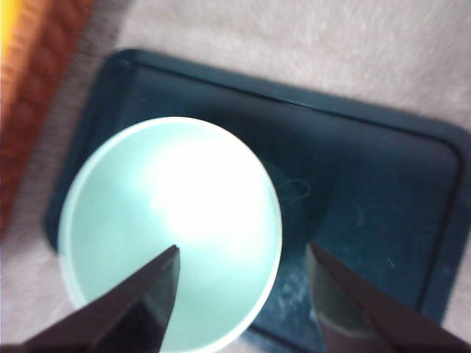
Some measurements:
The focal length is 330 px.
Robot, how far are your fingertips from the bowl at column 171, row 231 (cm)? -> About 11.1 cm
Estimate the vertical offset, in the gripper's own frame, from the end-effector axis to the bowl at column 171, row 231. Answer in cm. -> 4.4 cm down
